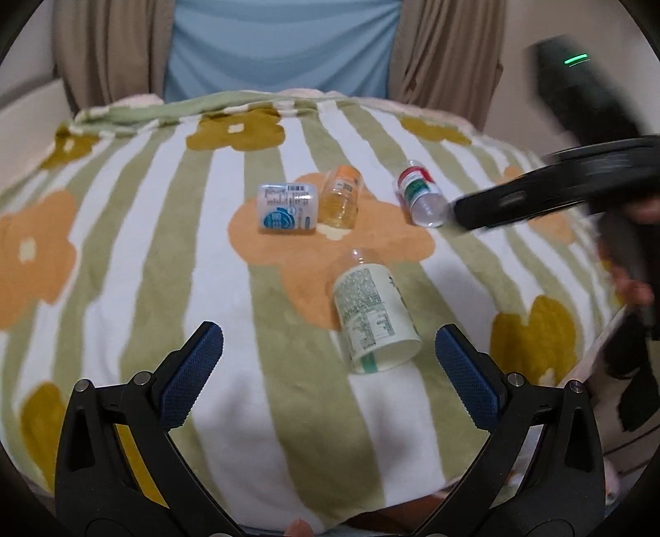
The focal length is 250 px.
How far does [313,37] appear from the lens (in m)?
0.84

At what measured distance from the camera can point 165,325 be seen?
0.21 m

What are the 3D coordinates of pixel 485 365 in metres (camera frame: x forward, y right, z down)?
(0.072, 0.056, 0.039)

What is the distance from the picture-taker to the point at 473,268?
0.32 meters

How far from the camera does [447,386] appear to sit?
0.683 feet

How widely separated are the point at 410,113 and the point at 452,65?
0.49m

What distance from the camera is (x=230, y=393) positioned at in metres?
0.18

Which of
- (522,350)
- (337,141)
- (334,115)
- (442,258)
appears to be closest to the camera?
(522,350)

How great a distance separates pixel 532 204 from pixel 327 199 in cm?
26.3

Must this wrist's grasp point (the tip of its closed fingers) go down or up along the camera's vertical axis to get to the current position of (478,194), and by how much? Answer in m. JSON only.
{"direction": "up", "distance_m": 0.067}

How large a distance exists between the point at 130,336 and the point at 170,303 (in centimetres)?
6.0

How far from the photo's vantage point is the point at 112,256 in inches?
10.04

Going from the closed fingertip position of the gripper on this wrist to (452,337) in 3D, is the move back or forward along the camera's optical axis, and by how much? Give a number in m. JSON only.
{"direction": "back", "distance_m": 0.036}

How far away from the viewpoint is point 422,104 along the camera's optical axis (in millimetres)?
1076

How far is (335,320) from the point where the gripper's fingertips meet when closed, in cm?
12.7

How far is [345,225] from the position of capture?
1.170 feet

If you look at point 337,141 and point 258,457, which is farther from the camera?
point 337,141

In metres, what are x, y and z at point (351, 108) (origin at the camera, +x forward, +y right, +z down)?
(0.677, 0.068, -0.444)

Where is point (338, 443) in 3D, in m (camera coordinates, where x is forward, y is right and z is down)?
(0.166, 0.007, 0.153)

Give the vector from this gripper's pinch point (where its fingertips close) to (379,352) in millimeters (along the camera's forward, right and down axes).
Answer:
(56, 39, 41)

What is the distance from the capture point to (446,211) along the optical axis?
354mm

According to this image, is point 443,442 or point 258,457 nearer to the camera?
point 258,457

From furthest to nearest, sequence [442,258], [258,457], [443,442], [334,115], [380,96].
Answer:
[380,96] → [334,115] → [442,258] → [443,442] → [258,457]

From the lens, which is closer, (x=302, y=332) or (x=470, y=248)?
(x=302, y=332)

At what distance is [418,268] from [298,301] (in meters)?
0.16

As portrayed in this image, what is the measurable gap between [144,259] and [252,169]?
0.26m

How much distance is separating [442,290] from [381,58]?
126.2 centimetres
